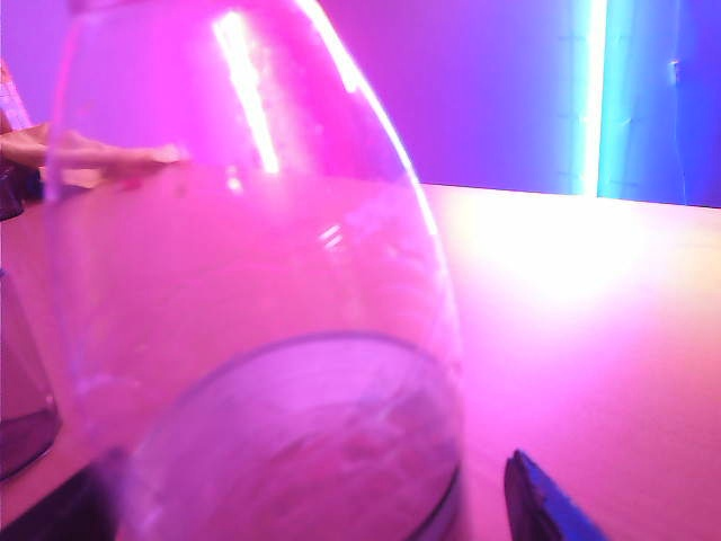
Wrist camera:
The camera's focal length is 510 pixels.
What's the front-to-back distance from point (669,523) to point (506,228), relative to the camera? Round it.
Answer:
~28 centimeters
Report the depth value at point (631,285). Round it.
Answer:
~37 centimeters
I'd like the distance from the camera to point (640,72). Round it.
Answer:
~145 centimeters
What is the distance between the camera and point (495,161)? Round it.
Answer:
~183 centimeters
At what distance from the camera does point (482,166) appear? Round it.
Answer:
~186 centimeters
What is the Euclidean distance between point (640,72) and point (631,285)? Round it.
Answer:
~135 centimeters
How far into the scene is point (457,311), counting from the camera? Round it.
Answer:
~37 centimeters
I need the actual distance from point (669,523) to point (506,228), not the on-screen one. Round it.
Answer:
~32 centimeters
